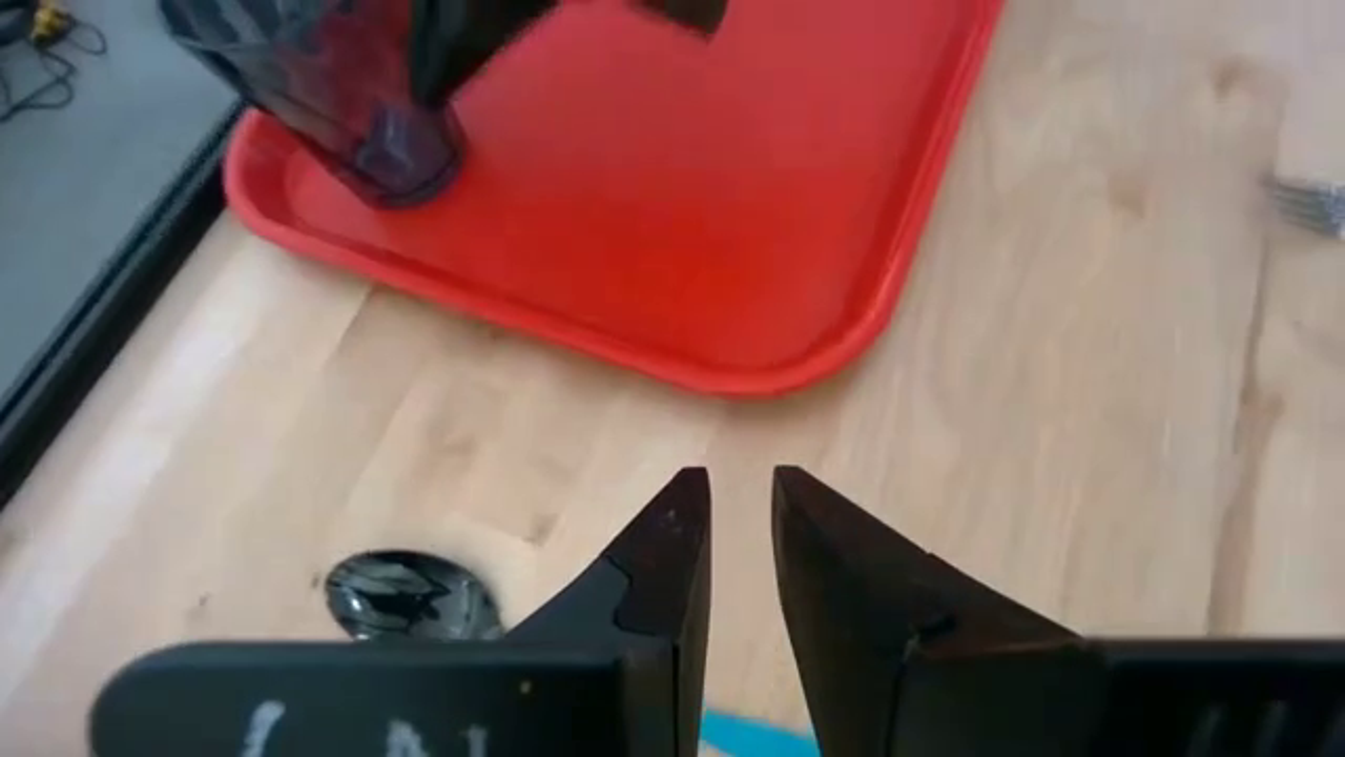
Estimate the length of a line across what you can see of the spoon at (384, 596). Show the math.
Real span ≈ 6.0 cm
Opposite edges: (326, 596), (492, 596)
Apparent span = 492 - 326 = 166 px
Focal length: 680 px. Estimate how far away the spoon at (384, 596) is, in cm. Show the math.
Distance from the camera = focal length * real span / apparent span = 680 * 6.0 / 166 = 24.6 cm
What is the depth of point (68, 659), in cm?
28.2
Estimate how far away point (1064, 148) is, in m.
0.31
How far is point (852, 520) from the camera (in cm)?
8.3
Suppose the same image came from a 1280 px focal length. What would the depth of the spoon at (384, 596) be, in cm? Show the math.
Distance from the camera = focal length * real span / apparent span = 1280 * 6.0 / 166 = 46.3 cm
